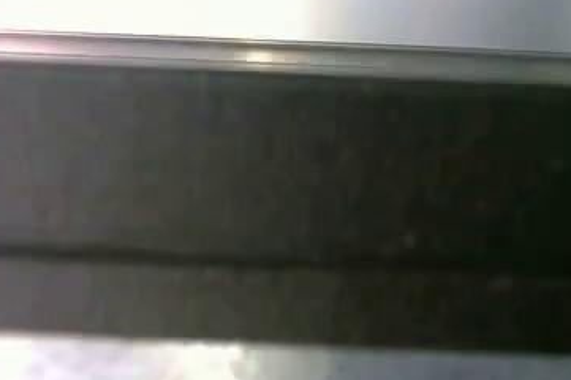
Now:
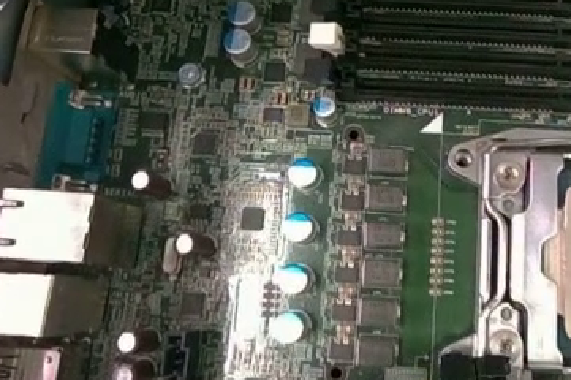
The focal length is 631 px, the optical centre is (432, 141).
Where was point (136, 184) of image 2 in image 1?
out of view
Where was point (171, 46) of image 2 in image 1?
out of view
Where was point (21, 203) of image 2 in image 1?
out of view
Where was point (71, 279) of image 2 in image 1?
out of view
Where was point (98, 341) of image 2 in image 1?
out of view
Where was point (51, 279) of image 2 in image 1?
out of view
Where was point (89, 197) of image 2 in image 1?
out of view
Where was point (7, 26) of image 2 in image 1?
out of view
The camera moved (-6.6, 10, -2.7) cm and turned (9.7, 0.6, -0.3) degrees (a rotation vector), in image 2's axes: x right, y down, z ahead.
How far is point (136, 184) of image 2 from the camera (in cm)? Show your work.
Same point in image 1: out of view, so can't triangulate
Depth ≈ 16.7 cm
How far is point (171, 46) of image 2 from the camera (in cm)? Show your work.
Same point in image 1: out of view, so can't triangulate
Depth ≈ 18.9 cm
